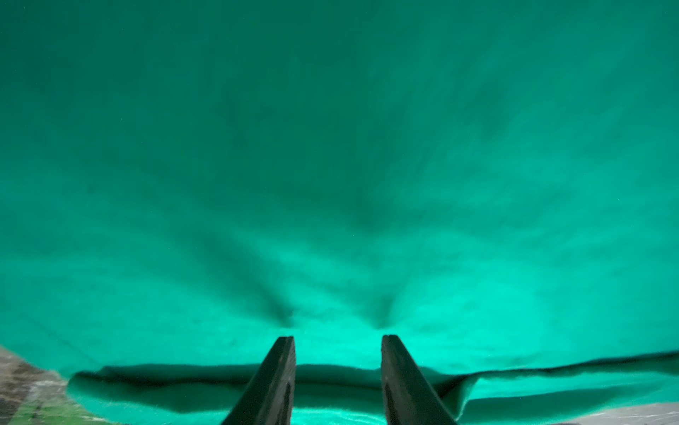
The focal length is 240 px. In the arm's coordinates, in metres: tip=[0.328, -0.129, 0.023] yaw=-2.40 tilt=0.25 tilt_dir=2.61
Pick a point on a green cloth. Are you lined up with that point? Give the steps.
Green cloth: at (187, 126)
Spot straight below the gripper: (335, 324)
Gap right in the picture ≈ -0.030 m
Gap up in the picture ≈ 0.082 m
Picture right, in the arm's axes = (cos(yaw), sin(yaw)) = (cos(-2.40), sin(-2.40)) = (-0.737, -0.675)
Picture up, in the arm's axes = (-sin(yaw), cos(yaw)) = (0.675, -0.737)
Move = gap right · picture right + gap up · picture up = -0.030 · (-0.737, -0.675) + 0.082 · (0.675, -0.737) = (0.077, -0.040) m
New position = tip + move = (0.328, -0.129) + (0.077, -0.040) = (0.405, -0.169) m
Length of the move = √(0.077² + (-0.040)²) = 0.087 m
Lined up (within 0.02 m)? 0.087 ≥ 0.02, so no
